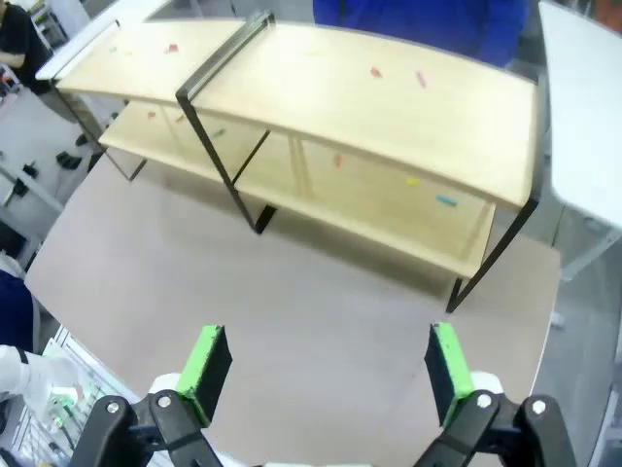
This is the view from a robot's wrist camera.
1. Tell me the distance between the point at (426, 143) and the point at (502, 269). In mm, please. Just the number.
402
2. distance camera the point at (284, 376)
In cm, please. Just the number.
57.3
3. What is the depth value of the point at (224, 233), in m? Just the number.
0.715
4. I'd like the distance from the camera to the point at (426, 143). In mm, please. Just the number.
322
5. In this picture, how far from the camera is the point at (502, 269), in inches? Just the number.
23.5
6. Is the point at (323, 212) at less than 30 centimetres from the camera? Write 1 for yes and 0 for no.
0
